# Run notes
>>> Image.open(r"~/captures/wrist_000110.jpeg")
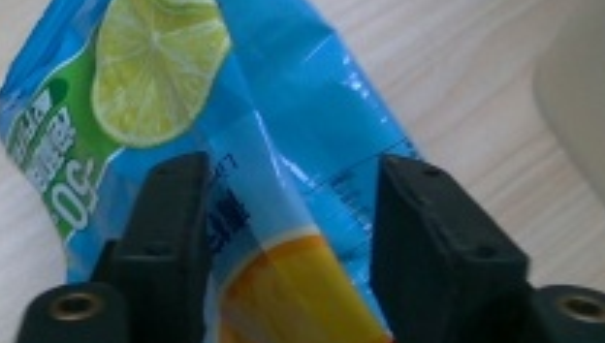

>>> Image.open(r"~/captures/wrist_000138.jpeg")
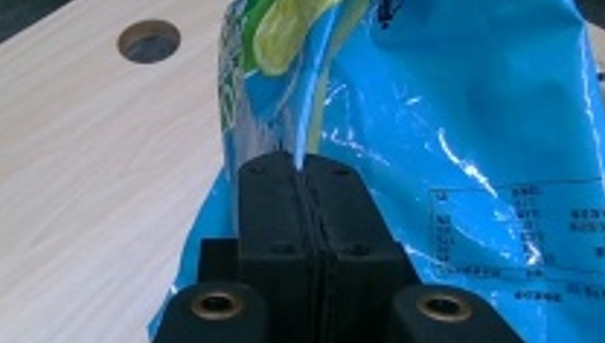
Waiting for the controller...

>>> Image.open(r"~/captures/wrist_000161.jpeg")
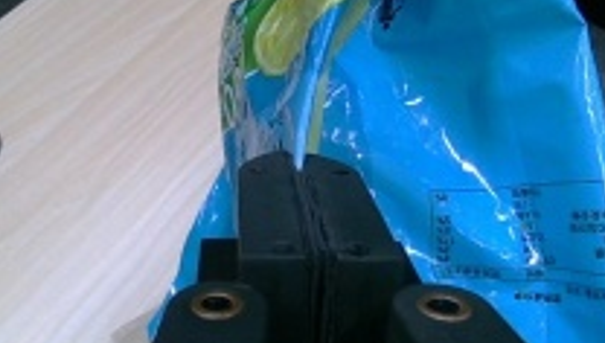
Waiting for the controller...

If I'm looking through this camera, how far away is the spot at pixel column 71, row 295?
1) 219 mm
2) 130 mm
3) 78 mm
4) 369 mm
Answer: 4)
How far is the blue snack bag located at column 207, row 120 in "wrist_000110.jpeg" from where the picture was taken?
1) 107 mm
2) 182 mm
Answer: 1)
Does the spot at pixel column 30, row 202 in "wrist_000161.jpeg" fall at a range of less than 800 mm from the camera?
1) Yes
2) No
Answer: 1)
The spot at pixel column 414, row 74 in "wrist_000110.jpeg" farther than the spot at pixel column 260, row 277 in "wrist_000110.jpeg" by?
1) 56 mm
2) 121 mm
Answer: 2)
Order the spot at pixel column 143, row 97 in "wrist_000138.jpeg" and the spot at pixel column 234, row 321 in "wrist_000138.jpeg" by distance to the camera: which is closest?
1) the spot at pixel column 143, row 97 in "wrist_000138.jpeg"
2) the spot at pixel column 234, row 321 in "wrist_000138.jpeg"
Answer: 2)
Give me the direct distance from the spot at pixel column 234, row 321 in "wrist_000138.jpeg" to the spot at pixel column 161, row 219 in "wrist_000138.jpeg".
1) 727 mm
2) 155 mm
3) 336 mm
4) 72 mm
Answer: 3)
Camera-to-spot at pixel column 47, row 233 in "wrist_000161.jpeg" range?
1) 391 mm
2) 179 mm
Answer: 1)
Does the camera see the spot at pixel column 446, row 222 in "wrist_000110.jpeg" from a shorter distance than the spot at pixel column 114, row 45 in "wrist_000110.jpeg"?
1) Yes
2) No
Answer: 1)
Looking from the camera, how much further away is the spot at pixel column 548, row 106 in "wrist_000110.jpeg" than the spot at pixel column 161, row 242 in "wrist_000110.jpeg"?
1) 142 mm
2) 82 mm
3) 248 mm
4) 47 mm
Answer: 1)
